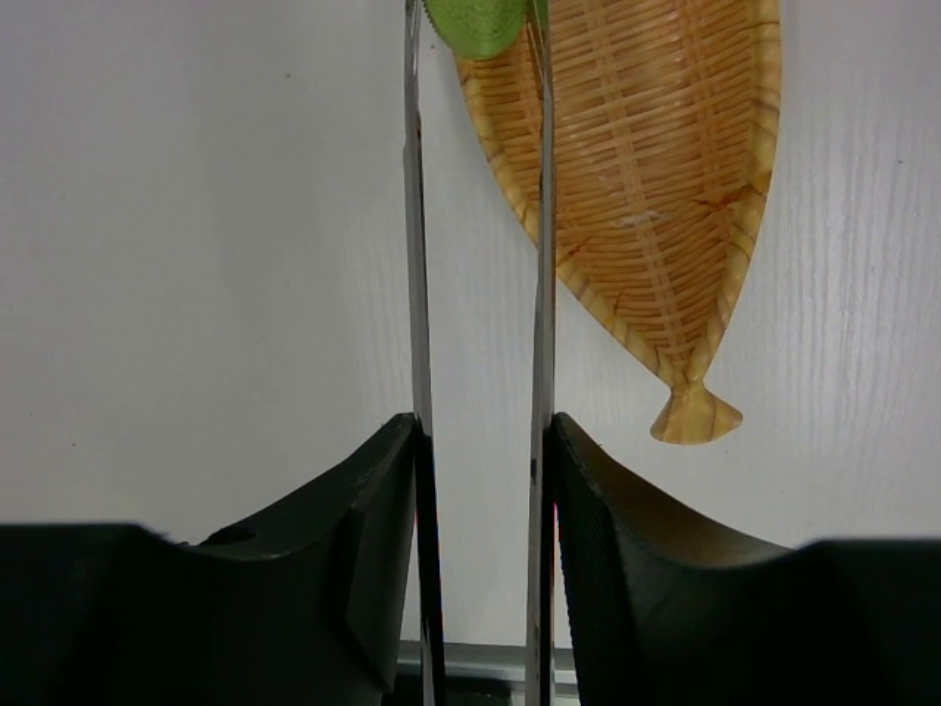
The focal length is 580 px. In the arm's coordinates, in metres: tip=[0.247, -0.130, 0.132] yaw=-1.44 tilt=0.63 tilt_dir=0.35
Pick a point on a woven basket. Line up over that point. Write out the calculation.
Woven basket: at (668, 84)
Where the gripper would land: (526, 328)
Error right in the image ≈ 0.053 m
Error up in the image ≈ 0.099 m
Image right, in the arm's axes = (cos(yaw), sin(yaw)) = (cos(-1.44), sin(-1.44)) = (0.130, -0.991)
Image up, in the arm's axes = (-sin(yaw), cos(yaw)) = (0.991, 0.130)
Move = error right * image right + error up * image up = 0.053 * (0.130, -0.991) + 0.099 * (0.991, 0.130) = (0.105, -0.040) m
New position = tip + move = (0.247, -0.130) + (0.105, -0.040) = (0.352, -0.170) m
Distance to move = sqrt(0.105^2 + (-0.040)^2) = 0.112 m
Lined up before moving (within 0.02 m)? 0.112 >= 0.02, so no
